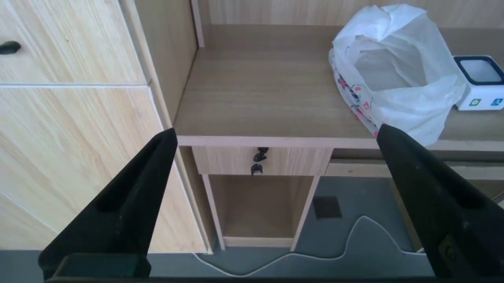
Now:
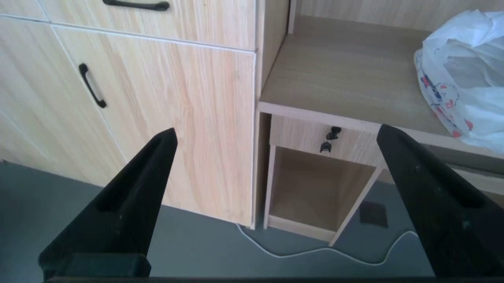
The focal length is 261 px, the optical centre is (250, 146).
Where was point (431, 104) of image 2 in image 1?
[351, 106]
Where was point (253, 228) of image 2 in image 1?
[210, 252]
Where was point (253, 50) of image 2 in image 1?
[146, 84]
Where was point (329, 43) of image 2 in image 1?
[244, 53]
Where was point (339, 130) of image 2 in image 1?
[266, 149]
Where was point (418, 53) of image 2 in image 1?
[331, 53]
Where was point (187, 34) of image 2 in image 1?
[58, 76]
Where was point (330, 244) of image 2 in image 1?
[291, 248]
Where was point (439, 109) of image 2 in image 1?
[359, 110]
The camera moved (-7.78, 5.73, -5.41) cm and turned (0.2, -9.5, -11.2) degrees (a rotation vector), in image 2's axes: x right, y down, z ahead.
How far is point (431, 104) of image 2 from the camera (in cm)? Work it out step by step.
In image 1: (351, 106)
Lens distortion: small
With the camera's turn undone = (351, 106) rotated by (-0.2, 9.5, 11.2) degrees = (411, 130)
Parallax in y = 130 - 104 = 26 px
Pixels from centre = 130 - 146 = -16 px
Depth = (focal length * move down - pixels from centre * move ahead) / parallax = (261 * 5.73 - (-16) * (-5.41)) / 26 = (1495.53 - 86.56) / 26 = 1408.97 / 26 = 54.2 cm
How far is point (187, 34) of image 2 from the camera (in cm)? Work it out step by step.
In image 1: (58, 76)
Lens distortion: small
With the camera's turn undone = (58, 76) rotated by (-0.2, 9.5, 11.2) degrees = (133, 55)
Parallax in x = 133 - 187 = -54 px
Pixels from centre = 133 - 250 = -117 px
Depth = (focal length * move right - pixels from centre * move ahead) / parallax = (261 * (-7.78) - (-117) * (-5.41)) / (-54) = (-2030.58 - 632.97) / (-54) = -2663.55 / (-54) = 49.3 cm
